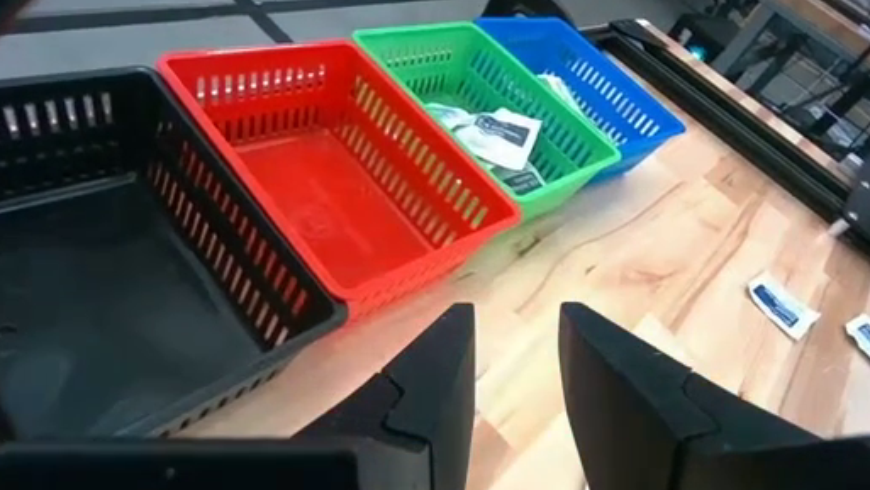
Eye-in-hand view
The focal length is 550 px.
Q: Are the gripper fingertips closer than 0.1 meters to the black bin at pixel [78, 267]? Write 1 for yes and 0 for no.
A: 0
